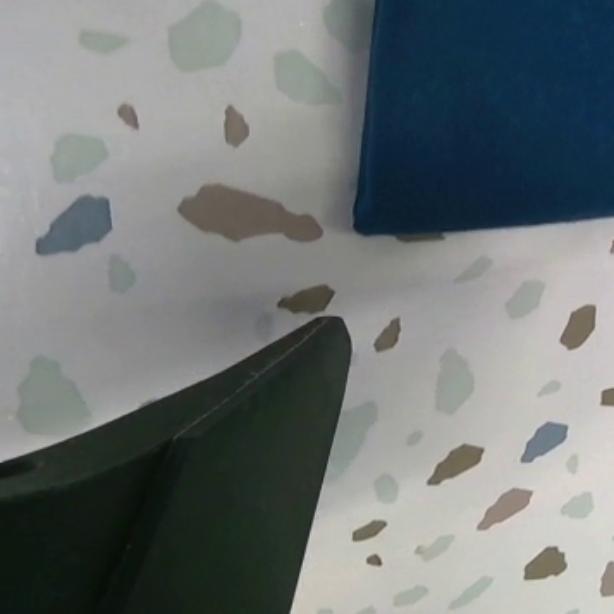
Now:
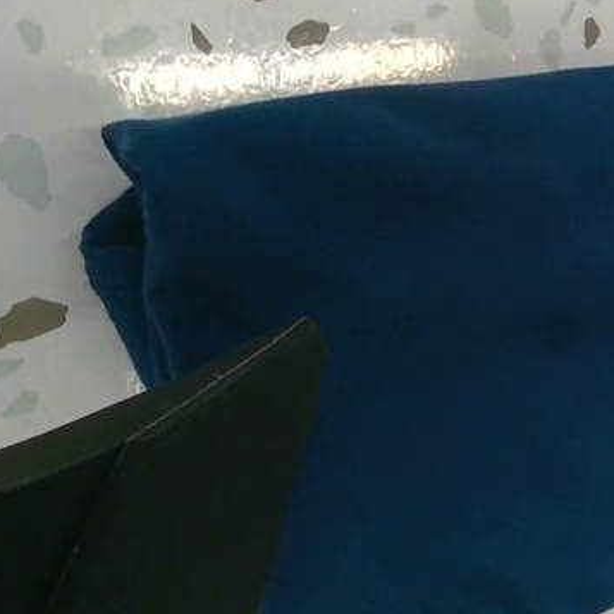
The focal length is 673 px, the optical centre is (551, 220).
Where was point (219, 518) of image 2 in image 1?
on the gripper
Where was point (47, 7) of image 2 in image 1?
out of view
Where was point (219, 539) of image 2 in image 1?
on the gripper
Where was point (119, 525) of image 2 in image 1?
on the gripper
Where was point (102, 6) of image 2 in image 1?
out of view
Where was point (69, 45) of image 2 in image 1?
out of view
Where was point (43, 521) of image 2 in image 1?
on the gripper
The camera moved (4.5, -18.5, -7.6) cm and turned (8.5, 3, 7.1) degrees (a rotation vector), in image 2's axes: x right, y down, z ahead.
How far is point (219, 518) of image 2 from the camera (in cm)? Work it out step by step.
In image 1: it moves with the camera, so can't triangulate
Depth by eye ≈ 10.0 cm
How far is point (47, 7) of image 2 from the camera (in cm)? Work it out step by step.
In image 1: out of view, so can't triangulate
Depth by eye ≈ 17.4 cm
